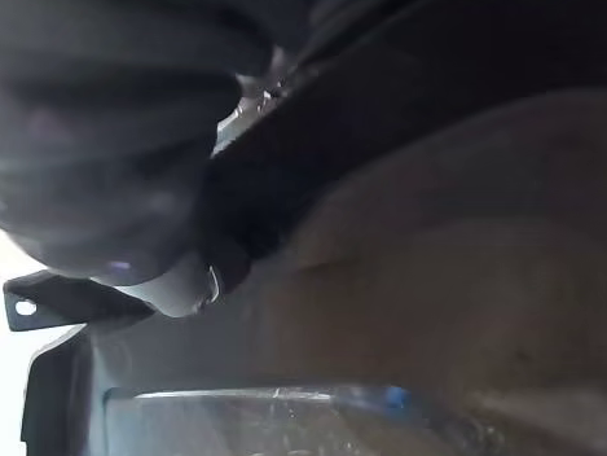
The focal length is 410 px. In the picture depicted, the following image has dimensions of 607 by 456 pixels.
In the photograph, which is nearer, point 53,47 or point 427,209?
point 53,47

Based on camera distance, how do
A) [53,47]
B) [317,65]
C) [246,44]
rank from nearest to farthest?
[53,47] → [246,44] → [317,65]

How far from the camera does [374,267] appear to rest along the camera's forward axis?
4.28 inches

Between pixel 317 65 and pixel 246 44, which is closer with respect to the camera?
pixel 246 44

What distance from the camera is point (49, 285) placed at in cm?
9.2

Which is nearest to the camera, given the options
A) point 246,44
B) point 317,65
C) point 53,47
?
point 53,47

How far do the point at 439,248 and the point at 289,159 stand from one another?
0.04 meters

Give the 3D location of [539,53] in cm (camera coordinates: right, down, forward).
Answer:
(6.2, -4.6, 11.7)

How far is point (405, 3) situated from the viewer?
5.38 inches

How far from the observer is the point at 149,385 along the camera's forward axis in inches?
6.22

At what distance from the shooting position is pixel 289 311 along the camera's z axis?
0.393 feet

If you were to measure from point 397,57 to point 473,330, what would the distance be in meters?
0.09

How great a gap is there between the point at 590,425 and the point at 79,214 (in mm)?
122

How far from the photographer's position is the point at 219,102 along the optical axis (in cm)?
8.6

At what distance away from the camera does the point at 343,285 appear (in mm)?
112

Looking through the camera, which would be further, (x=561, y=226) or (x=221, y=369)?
(x=221, y=369)

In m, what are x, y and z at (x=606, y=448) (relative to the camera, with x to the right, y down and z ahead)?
(0.071, 0.052, 0.096)

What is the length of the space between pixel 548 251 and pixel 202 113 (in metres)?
0.08

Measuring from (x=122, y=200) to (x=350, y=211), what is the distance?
63mm

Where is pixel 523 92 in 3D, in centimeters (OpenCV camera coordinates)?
(6.4, -3.9, 12.7)

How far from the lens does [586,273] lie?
9.4 cm

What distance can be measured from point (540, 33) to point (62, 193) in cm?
12.2

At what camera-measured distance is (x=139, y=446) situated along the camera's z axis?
156mm
